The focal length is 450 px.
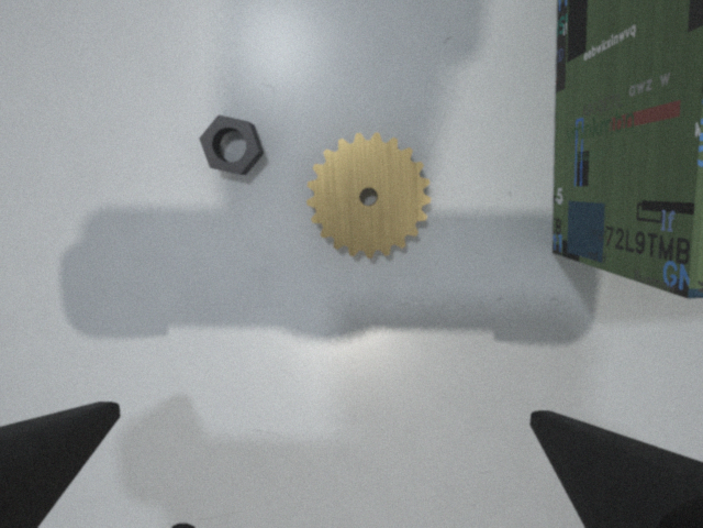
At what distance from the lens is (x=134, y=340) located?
15.5 centimetres

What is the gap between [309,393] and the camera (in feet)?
0.519

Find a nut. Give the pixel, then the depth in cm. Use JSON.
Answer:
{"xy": [216, 136], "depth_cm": 13.8}

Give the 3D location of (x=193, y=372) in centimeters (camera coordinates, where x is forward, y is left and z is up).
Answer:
(15.7, 5.5, -3.8)

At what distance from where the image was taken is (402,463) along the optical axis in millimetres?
163

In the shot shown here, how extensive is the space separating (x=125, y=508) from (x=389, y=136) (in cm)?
16.5

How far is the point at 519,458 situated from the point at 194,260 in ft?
0.442

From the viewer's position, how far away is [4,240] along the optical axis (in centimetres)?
14.9

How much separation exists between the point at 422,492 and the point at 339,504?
0.031m

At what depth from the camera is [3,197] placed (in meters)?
0.147

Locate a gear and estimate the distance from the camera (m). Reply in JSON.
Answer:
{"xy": [389, 186], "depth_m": 0.137}

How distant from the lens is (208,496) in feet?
0.542

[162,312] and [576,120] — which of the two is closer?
[576,120]

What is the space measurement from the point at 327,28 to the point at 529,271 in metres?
0.102

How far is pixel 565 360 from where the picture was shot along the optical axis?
0.511 ft

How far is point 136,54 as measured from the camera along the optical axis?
139 mm

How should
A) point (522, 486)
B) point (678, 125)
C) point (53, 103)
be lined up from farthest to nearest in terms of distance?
1. point (522, 486)
2. point (53, 103)
3. point (678, 125)

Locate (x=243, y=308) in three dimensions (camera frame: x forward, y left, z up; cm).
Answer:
(15.3, 3.7, -1.5)
